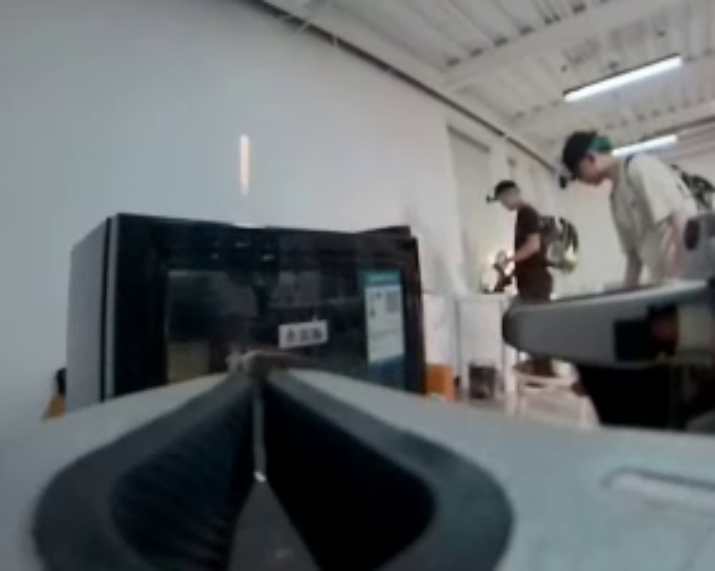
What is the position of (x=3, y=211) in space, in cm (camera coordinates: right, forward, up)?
(-126.7, 99.4, 20.2)

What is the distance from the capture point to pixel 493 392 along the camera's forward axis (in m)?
3.015

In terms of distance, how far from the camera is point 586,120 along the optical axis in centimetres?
476.5

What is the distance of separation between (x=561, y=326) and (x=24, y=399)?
64.58 inches

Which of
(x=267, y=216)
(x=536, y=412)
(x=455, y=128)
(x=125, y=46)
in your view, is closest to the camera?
(x=125, y=46)

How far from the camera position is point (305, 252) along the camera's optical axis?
39.3 cm

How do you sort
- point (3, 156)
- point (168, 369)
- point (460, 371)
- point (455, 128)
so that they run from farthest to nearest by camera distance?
point (455, 128) → point (460, 371) → point (3, 156) → point (168, 369)

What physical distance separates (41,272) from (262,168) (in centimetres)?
120.7

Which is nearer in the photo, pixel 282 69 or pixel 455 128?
pixel 282 69

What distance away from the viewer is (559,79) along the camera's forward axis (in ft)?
12.235

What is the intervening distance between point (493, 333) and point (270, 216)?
2118 millimetres

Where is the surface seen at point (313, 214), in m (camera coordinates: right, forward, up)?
(-0.247, 2.204, 0.407)

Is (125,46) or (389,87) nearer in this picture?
(125,46)

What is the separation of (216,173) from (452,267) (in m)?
2.381

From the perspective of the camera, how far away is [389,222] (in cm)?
278.0

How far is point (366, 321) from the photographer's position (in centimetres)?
46.0

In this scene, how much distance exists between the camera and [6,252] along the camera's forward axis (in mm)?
1019

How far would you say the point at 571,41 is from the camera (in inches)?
107.36

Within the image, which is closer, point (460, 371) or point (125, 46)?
point (125, 46)

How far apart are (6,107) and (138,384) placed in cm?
150.3

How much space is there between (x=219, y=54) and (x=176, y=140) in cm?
59.5

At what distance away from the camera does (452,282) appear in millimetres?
3496

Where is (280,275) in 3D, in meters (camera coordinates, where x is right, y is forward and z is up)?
(-0.073, 0.371, 0.009)
